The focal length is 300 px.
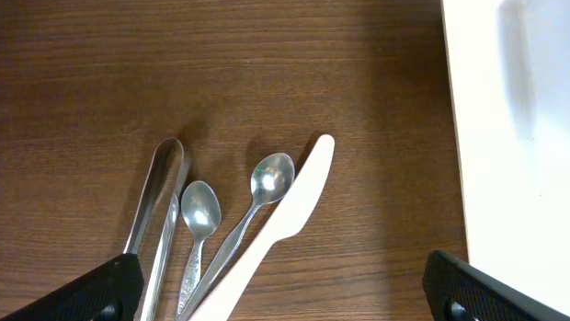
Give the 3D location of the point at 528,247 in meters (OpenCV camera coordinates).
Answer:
(0.167, 0.060, 0.203)

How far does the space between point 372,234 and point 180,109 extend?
0.164 metres

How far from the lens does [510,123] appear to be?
0.690 feet

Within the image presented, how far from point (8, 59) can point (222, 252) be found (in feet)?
0.718

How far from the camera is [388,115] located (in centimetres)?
21.5

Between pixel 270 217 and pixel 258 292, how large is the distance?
0.053 meters

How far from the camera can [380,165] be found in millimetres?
212

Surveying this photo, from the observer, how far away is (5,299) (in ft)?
0.687

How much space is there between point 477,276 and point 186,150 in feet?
0.622

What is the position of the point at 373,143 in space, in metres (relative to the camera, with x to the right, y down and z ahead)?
(0.063, -0.012, 0.213)

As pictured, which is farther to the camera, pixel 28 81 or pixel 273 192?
pixel 28 81

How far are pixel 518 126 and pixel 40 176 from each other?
0.347 metres

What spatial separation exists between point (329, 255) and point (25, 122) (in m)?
0.244

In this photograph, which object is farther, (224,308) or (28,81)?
(28,81)

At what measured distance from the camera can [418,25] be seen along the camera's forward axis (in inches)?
8.67

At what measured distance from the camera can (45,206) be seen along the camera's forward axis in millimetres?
215

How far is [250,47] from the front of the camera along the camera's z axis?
221mm

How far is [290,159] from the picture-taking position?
199 mm

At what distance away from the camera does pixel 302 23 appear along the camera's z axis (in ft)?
0.729

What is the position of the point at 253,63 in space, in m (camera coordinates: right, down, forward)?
(-0.023, -0.071, 0.220)
